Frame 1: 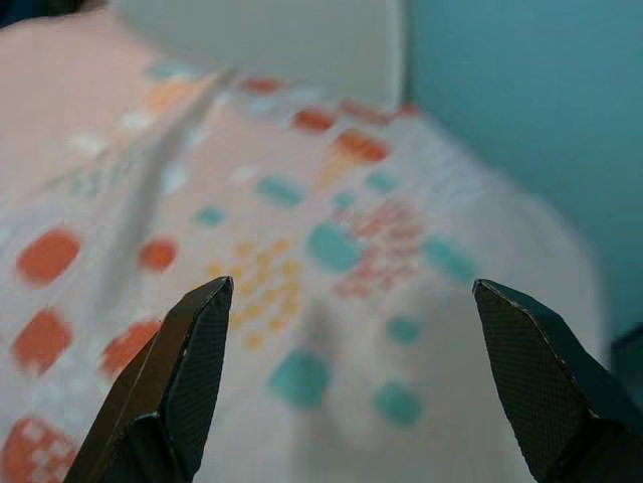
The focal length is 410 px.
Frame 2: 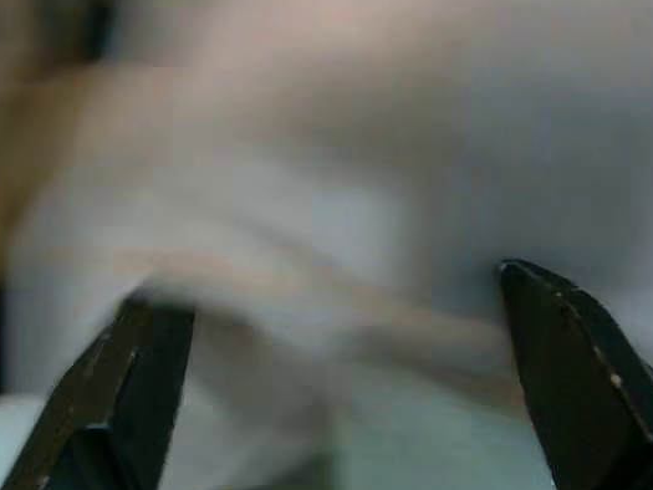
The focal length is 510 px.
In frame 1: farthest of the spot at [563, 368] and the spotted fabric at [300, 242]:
the spotted fabric at [300, 242]
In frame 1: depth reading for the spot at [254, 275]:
223 mm
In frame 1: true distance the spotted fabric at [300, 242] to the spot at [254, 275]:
34 mm
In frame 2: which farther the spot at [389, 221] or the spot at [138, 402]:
the spot at [389, 221]
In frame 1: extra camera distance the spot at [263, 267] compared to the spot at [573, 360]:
153 mm
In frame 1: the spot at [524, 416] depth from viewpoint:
86 mm
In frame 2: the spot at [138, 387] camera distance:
77 mm
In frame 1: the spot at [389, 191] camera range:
268 mm
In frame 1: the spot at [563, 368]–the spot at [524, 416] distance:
20 mm
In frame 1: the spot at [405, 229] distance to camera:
249 mm
